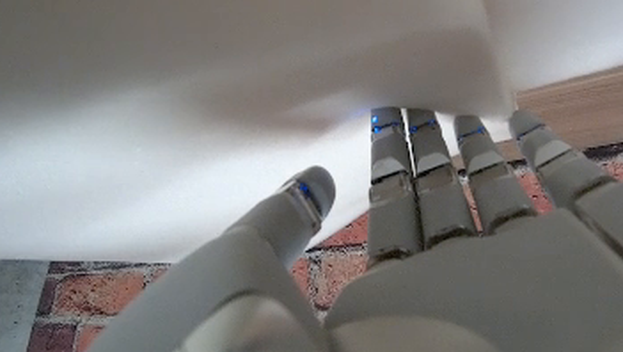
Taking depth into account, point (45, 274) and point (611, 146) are 92.5 cm apart.
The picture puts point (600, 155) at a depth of 36.8 cm.
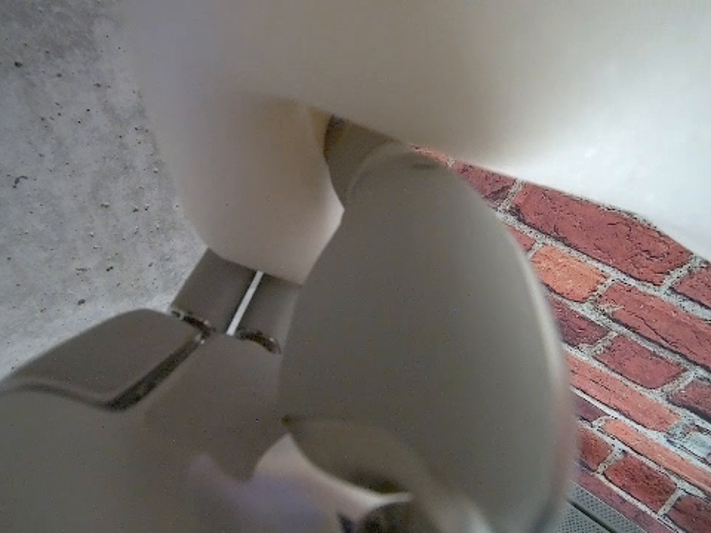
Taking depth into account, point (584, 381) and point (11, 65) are 80.4 cm apart.
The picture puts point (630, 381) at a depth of 49.9 cm.
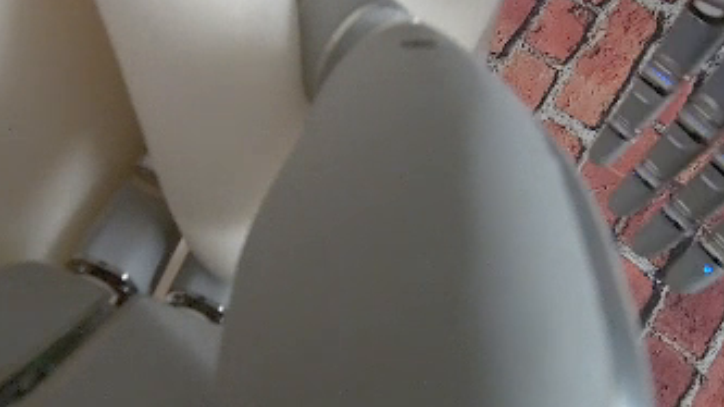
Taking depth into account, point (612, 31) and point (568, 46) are 5.7 cm apart.
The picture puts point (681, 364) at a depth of 53.4 cm.
